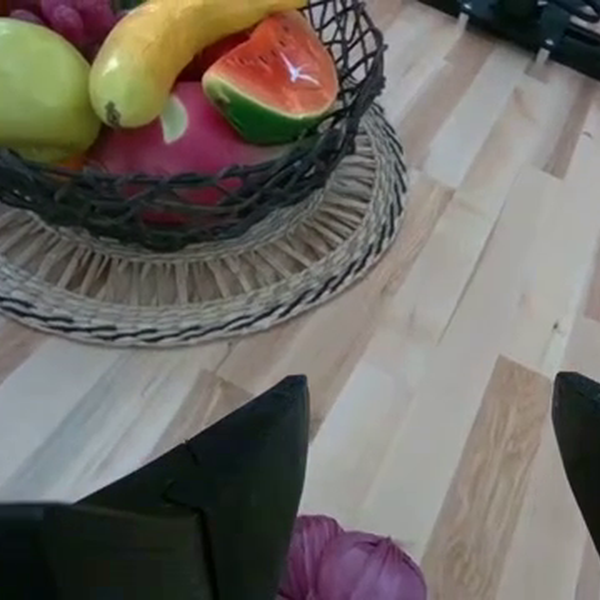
The side-to-side move that centers the gripper on the green rind near (x=267, y=125) is 8.0 cm to the left.
I need to move sideways to line up with the watermelon slice near (x=270, y=84), and the move is 7.8 cm to the left.
Relative to where the jaws point in the wrist view, the watermelon slice near (x=270, y=84) is 7.1 cm up.
For the arm to point straight at the green rind near (x=267, y=125), its up/down shift in the gripper's own frame is 4.7 cm up.
In the pointing direction, the distance still to close between the jaws and the watermelon slice near (x=270, y=84) is 25.2 cm.
